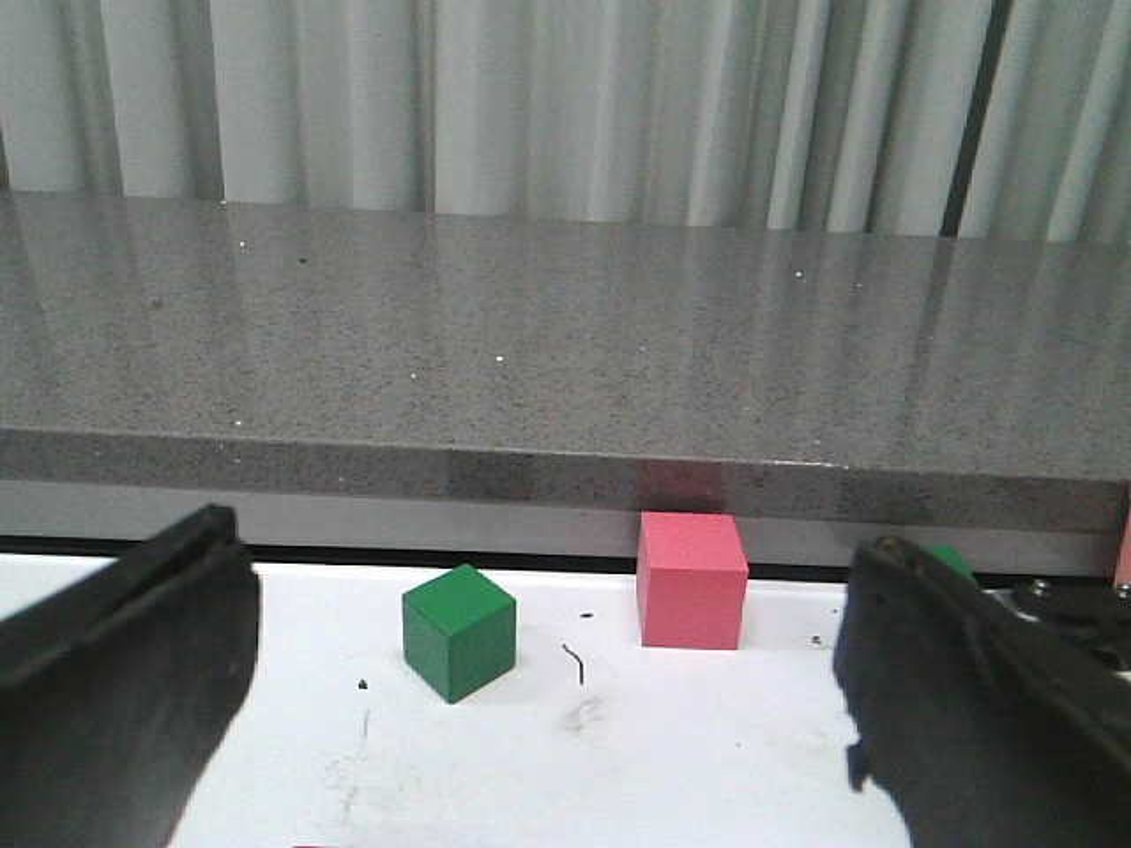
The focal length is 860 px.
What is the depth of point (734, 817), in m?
0.429
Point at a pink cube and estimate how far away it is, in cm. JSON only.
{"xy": [693, 573], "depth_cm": 50.9}
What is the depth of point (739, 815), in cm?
43.0
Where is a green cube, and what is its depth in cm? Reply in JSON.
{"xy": [456, 617], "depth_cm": 47.9}
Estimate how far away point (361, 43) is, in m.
1.016
